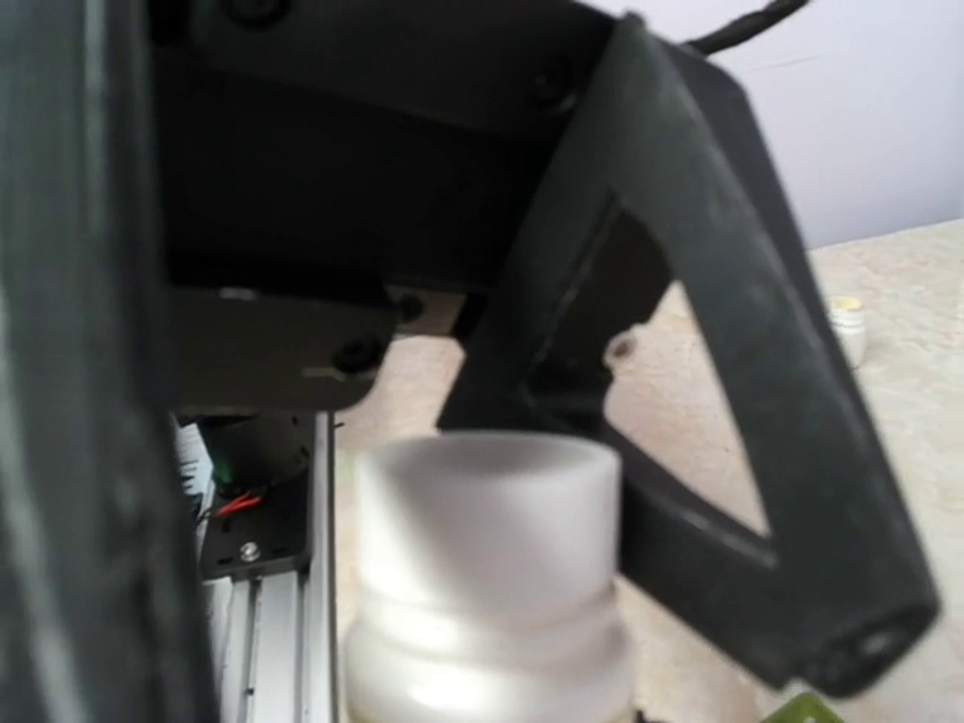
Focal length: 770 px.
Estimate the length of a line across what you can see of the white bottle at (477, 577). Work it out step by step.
True size: about 2.7 cm
Endpoints: (360, 577), (612, 577)
Apparent size = 612 - 360 = 252 px
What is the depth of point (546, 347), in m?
0.105
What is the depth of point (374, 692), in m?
0.075
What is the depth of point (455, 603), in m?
0.072
